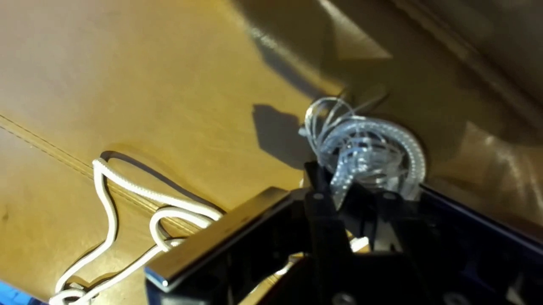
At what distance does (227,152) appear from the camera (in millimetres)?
189

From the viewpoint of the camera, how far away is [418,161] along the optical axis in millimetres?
156

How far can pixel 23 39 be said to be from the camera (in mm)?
183

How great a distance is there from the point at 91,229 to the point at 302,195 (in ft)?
0.768

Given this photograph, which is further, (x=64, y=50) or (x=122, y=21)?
(x=64, y=50)

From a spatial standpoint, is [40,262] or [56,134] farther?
[40,262]

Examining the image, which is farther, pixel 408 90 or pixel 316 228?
pixel 408 90

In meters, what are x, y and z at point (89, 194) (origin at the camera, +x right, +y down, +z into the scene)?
(-0.148, 0.034, 0.254)

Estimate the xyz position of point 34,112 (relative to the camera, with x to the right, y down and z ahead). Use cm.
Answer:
(-16.5, -2.8, 21.7)

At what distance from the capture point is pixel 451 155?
0.519 feet

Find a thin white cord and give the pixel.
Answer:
[140, 190]

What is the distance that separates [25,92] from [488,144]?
0.277m

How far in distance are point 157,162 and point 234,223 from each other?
123 mm

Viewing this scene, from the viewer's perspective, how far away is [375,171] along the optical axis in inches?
6.22

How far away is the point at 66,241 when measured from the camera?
0.295 m

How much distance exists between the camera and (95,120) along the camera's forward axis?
20.6 cm

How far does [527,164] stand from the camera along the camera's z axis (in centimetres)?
15.1

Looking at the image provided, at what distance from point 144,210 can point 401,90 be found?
0.674ft
